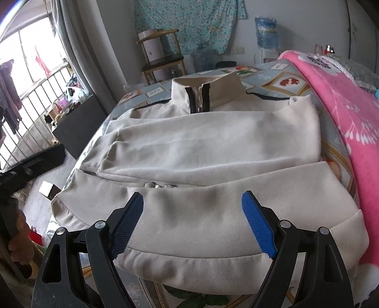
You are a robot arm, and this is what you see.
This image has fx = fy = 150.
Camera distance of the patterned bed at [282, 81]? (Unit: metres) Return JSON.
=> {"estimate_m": 0.331}
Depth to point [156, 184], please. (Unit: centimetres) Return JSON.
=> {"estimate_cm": 19.8}
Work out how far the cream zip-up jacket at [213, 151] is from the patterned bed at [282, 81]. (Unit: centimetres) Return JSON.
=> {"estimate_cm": 32.5}
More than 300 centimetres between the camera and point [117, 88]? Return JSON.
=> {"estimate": false}
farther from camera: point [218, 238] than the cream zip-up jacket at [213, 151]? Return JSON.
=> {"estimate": false}
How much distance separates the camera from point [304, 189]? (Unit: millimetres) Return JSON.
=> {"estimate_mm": 126}
